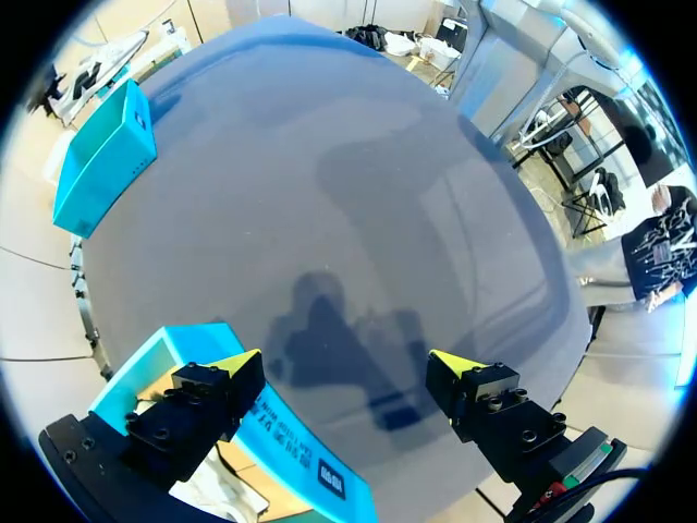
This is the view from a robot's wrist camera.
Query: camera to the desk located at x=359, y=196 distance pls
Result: The depth is 347mm.
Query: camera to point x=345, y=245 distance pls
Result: The depth is 331mm.
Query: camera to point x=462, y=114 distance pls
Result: The depth is 409mm.
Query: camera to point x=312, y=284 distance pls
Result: The depth is 317mm.
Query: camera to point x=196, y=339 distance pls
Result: The depth is 200mm.
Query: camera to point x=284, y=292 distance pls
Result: The depth is 312mm.
